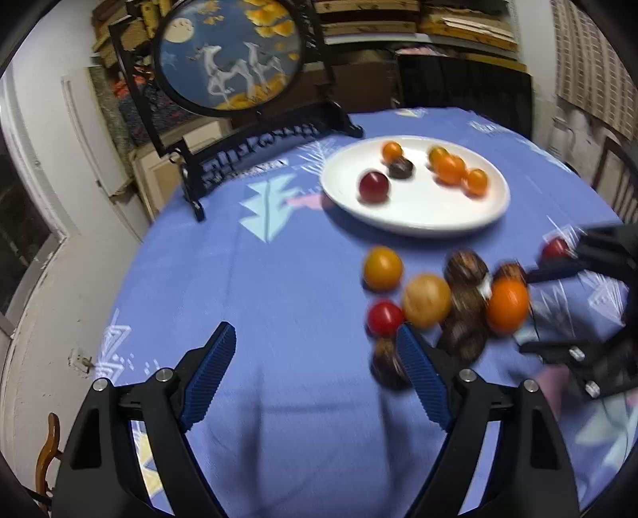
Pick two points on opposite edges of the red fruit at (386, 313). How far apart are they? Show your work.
Physical size ≈ 2.8 cm
Endpoints: (373, 334), (394, 303)
Size in pixels = √((394 − 373)² + (334 − 303)²) = 37 px
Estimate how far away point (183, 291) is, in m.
0.264
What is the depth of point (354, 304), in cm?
21.1
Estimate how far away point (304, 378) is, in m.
0.173
